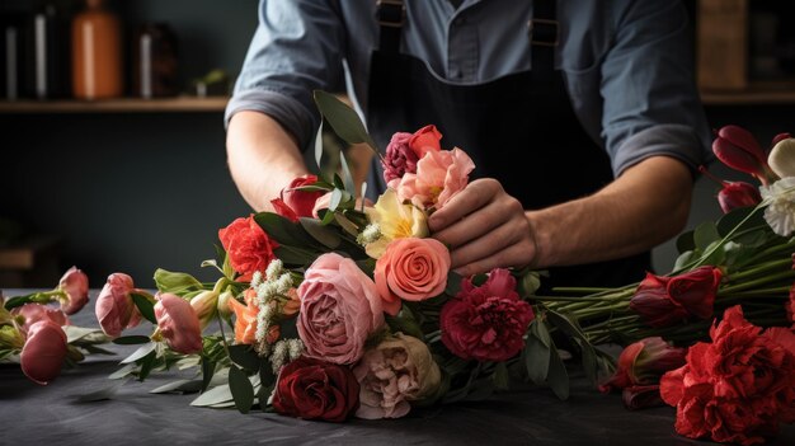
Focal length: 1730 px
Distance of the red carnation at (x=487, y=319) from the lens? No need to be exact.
From the viewpoint of this photo, the red carnation at (x=487, y=319) is 1.5 metres away.
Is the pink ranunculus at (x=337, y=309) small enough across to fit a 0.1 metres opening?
yep
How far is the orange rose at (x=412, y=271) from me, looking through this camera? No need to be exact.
The orange rose at (x=412, y=271) has a depth from the camera of 1.5 metres.
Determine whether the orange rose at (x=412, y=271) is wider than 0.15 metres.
nope
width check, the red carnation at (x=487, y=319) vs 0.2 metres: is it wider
nope
